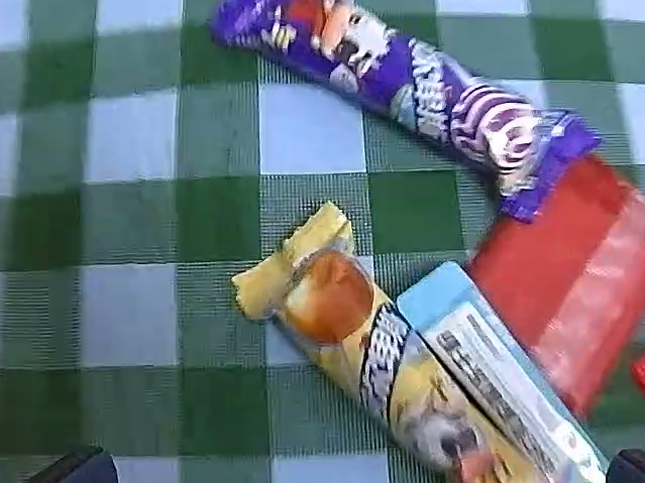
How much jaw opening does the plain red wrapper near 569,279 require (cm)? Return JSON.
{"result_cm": 5.1}
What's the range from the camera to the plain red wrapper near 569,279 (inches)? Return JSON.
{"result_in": 8.4}
